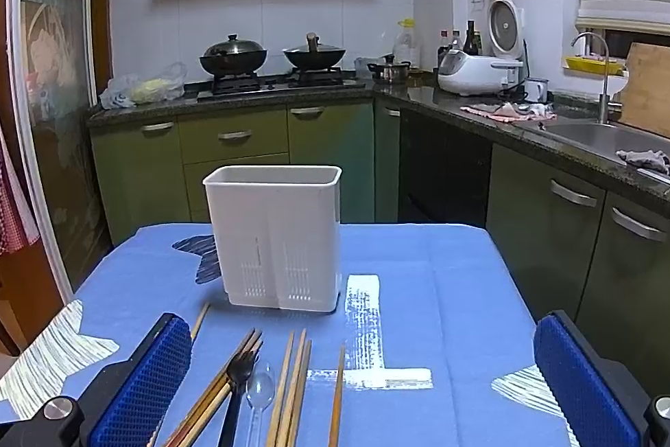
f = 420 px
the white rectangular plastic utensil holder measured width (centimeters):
14
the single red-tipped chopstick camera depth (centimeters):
30
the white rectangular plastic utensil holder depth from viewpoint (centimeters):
44
